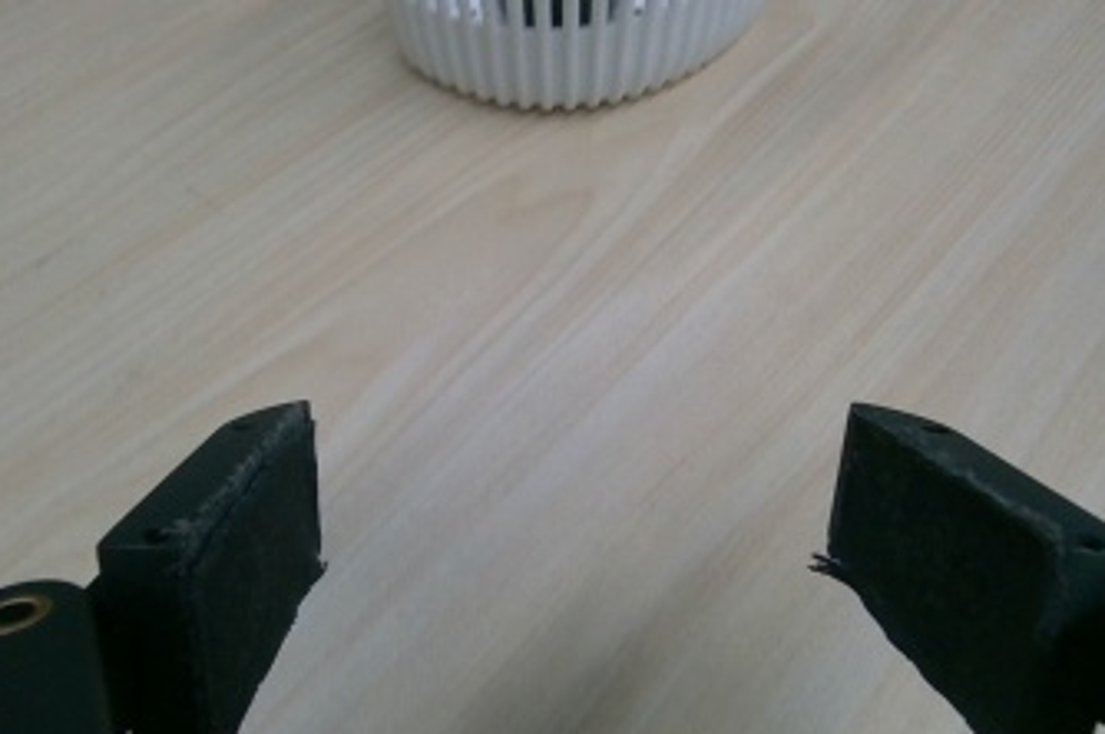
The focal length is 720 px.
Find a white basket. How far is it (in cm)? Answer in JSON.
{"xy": [530, 54], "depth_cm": 20.9}
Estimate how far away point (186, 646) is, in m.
0.066
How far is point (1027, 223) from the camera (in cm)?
19.6
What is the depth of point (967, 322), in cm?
18.1
